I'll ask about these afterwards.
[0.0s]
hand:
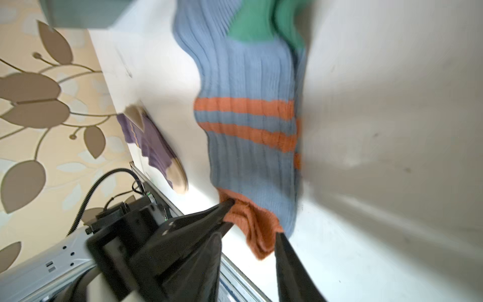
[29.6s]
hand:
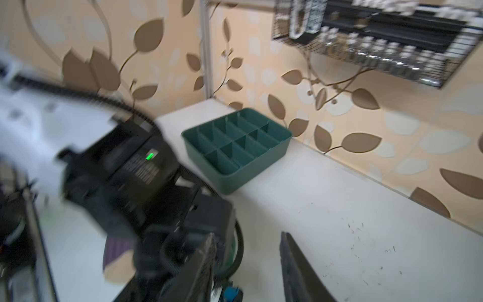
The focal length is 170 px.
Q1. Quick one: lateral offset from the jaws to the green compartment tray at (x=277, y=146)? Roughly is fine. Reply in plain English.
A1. Around 4 inches to the right.

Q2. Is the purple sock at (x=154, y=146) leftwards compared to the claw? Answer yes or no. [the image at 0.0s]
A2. Yes

